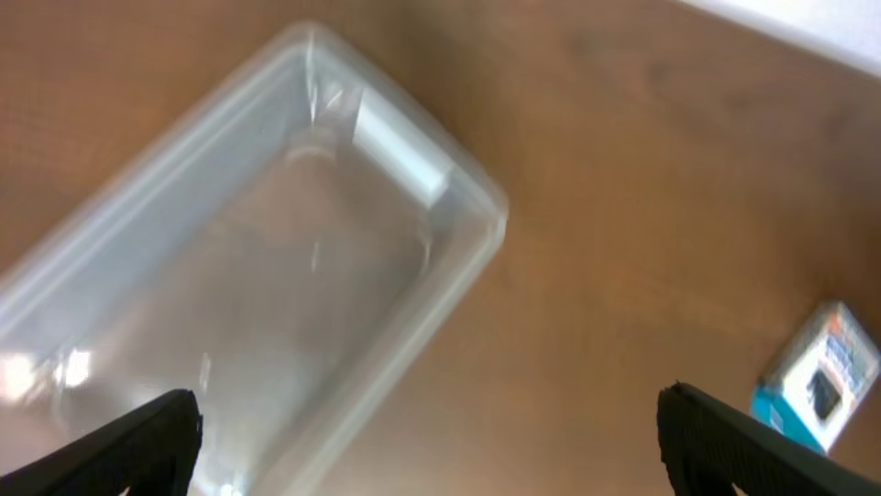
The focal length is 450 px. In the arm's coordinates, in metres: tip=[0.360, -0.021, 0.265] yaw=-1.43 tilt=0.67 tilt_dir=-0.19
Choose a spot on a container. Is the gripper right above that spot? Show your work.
Container: pixel (255, 277)
Where the gripper would land: (354, 347)
Error right in the picture ≈ -0.077 m
Error up in the picture ≈ 0.052 m
Picture right, in the arm's axes = (cos(yaw), sin(yaw)) = (cos(-1.43), sin(-1.43)) = (0.140, -0.990)
Picture up, in the arm's axes = (-sin(yaw), cos(yaw)) = (0.990, 0.140)
Move = error right × picture right + error up × picture up = -0.077 × (0.140, -0.990) + 0.052 × (0.990, 0.140) = (0.041, 0.084) m
New position = tip + move = (0.360, -0.021) + (0.041, 0.084) = (0.401, 0.063) m
Length of the move = √(0.041² + 0.084²) = 0.093 m
Lined up (within 0.02 m)? 0.093 ≥ 0.02, so no
